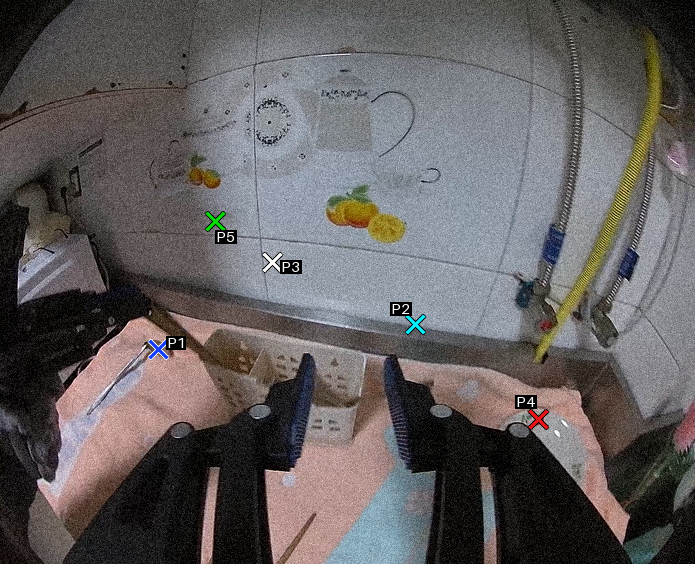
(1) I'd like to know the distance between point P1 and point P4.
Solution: In the real scene, point P1 and point P4 are separated by 701mm, point to point.
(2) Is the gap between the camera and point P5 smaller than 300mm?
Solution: No
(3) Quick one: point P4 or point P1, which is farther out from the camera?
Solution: Between point P1 and point P4, the greater distance from the camera belongs to point P1.
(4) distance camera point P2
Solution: The z-distance from the camera to point P2 is 386mm.
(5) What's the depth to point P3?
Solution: Point P3 appears at a camera distance of 385mm.
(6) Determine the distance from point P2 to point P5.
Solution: Point P5 lies at a distance from point P2 of about 342mm.
